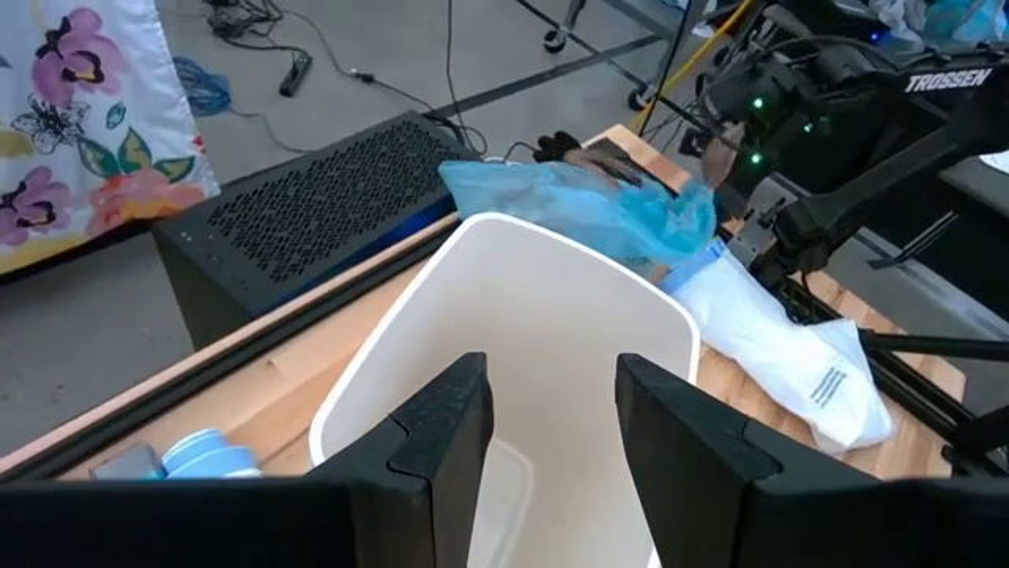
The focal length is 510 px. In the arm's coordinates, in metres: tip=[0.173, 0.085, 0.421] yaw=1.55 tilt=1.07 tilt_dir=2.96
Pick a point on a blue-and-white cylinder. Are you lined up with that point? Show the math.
Blue-and-white cylinder: at (207, 459)
Spot straight below the gripper: below the picture
Error right in the picture: about -0.165 m
Error up in the picture: about 0.111 m
Picture right, in the arm's axes = (cos(yaw), sin(yaw)) = (cos(1.55), sin(1.55)) = (0.021, 1.000)
Picture up, in the arm's axes = (-sin(yaw), cos(yaw)) = (-1.000, 0.021)
Move = error right * picture right + error up * picture up = -0.165 * (0.021, 1.000) + 0.111 * (-1.000, 0.021) = (-0.114, -0.163) m
New position = tip + move = (0.173, 0.085) + (-0.114, -0.163) = (0.059, -0.078) m
Length of the move = sqrt((-0.114)^2 + (-0.163)^2) = 0.199 m
Lined up (within 0.02 m)? 0.199 >= 0.02, so no
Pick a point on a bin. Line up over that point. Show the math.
Bin: at (521, 363)
Spot straight below the gripper: below the picture
Error right in the picture: about 0.080 m
Error up in the picture: about 0.180 m
Picture right, in the arm's axes = (cos(yaw), sin(yaw)) = (cos(1.55), sin(1.55)) = (0.021, 1.000)
Picture up, in the arm's axes = (-sin(yaw), cos(yaw)) = (-1.000, 0.021)
Move = error right * picture right + error up * picture up = 0.080 * (0.021, 1.000) + 0.180 * (-1.000, 0.021) = (-0.178, 0.084) m
New position = tip + move = (0.173, 0.085) + (-0.178, 0.084) = (-0.005, 0.169) m
Length of the move = sqrt((-0.178)^2 + 0.084^2) = 0.197 m
Lined up before the move (within 0.02 m)? 0.197 >= 0.02, so no
